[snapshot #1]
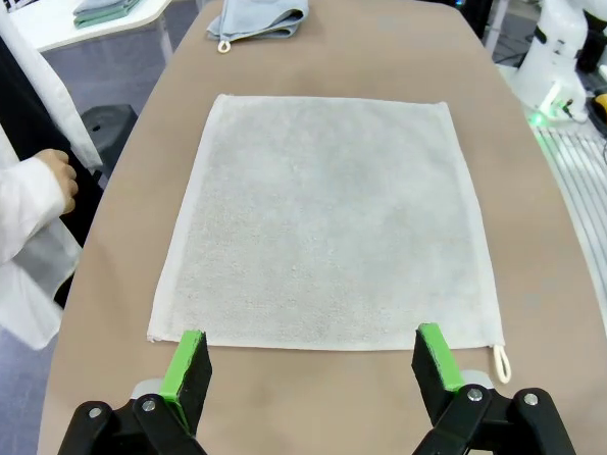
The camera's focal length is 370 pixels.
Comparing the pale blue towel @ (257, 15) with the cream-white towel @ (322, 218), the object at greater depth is the pale blue towel.
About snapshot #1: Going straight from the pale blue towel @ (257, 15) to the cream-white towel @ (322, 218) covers 48.7 cm.
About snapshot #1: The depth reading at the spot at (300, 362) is 30.9 cm.
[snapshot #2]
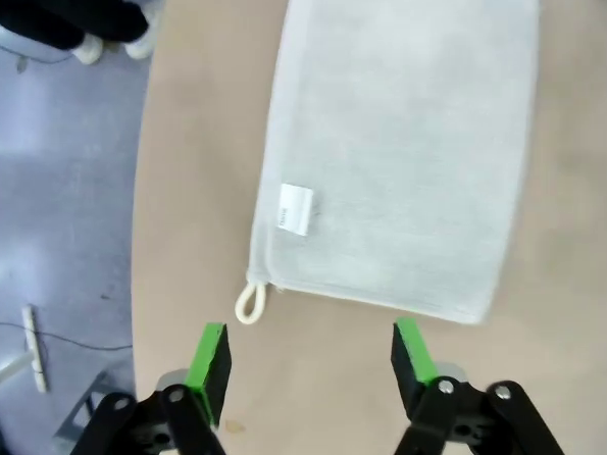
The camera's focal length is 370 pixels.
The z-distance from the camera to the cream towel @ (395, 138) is 24.0 cm.
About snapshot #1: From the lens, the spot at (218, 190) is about 41.8 cm away.
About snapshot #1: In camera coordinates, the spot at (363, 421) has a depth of 27.9 cm.
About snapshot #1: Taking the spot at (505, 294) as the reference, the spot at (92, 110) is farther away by 93.9 cm.
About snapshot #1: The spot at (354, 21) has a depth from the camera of 65.8 cm.
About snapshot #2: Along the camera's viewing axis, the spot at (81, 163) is 123.7 cm out.
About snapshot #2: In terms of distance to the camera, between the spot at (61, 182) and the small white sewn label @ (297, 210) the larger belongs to the spot at (61, 182).
